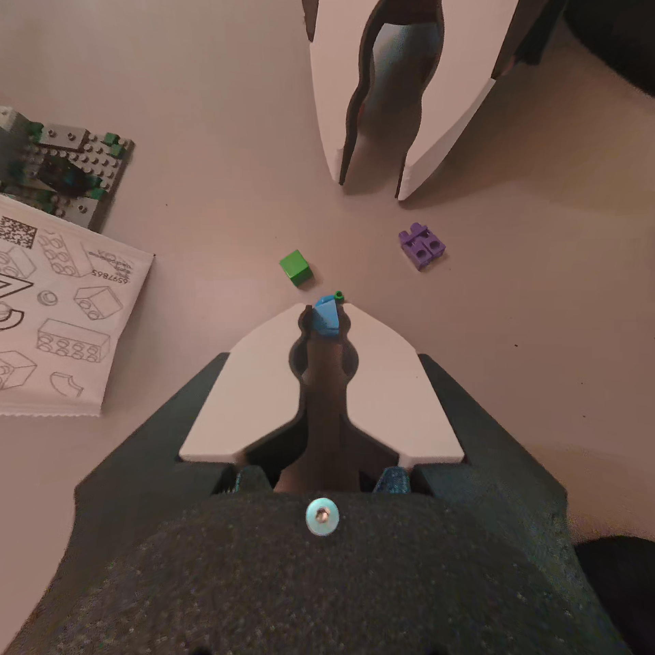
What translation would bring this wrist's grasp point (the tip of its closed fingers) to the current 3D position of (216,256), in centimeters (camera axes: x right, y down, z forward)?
(-6.4, -3.3, 1.9)

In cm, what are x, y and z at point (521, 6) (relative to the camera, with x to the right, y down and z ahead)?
(6.6, -11.0, 9.4)

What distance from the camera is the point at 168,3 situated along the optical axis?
0.674 feet

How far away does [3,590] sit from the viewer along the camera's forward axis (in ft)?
0.471

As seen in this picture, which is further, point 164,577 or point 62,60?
point 62,60

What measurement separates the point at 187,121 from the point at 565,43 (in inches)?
9.15

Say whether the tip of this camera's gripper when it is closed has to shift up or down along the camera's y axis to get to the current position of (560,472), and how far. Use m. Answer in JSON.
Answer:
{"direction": "down", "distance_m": 0.073}

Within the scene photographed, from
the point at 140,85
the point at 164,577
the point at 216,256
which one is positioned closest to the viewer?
the point at 164,577

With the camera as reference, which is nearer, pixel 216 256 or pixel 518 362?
pixel 518 362

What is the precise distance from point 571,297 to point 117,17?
1.196 ft

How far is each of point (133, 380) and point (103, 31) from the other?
0.267m

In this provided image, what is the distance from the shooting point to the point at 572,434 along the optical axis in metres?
0.123

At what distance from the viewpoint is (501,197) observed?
14.6cm

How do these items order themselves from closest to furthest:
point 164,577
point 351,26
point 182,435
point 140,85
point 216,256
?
point 164,577
point 182,435
point 351,26
point 216,256
point 140,85

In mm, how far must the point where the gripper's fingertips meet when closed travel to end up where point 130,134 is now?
186

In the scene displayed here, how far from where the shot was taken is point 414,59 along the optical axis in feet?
0.554

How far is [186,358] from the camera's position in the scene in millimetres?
154

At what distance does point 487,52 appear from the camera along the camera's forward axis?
0.102m

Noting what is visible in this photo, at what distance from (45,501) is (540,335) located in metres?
0.272

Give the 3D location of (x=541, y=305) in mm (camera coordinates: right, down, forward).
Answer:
(105, -11, 134)

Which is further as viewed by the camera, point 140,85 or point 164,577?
point 140,85

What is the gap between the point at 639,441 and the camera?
0.119 m

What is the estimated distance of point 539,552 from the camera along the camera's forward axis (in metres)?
0.049

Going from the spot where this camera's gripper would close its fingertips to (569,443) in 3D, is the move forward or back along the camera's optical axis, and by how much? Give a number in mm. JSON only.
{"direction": "back", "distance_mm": 21}

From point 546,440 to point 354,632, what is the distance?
5.07 inches

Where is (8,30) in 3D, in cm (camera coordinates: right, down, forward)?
(-26.1, -24.2, 22.4)

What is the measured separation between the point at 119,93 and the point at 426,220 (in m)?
0.234
